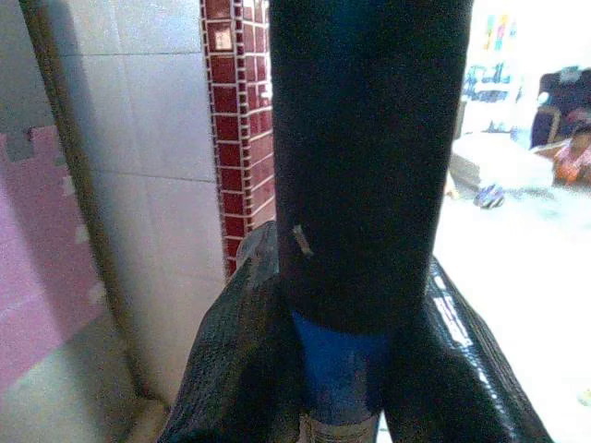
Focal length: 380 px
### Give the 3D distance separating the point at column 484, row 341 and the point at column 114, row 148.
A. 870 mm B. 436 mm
A

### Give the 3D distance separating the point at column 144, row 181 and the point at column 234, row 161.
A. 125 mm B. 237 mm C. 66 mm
B

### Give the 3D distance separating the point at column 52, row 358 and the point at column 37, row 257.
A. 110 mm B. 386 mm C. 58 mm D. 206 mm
D

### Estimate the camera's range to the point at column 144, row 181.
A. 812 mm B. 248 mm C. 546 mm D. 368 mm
A

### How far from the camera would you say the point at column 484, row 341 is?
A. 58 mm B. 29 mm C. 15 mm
A

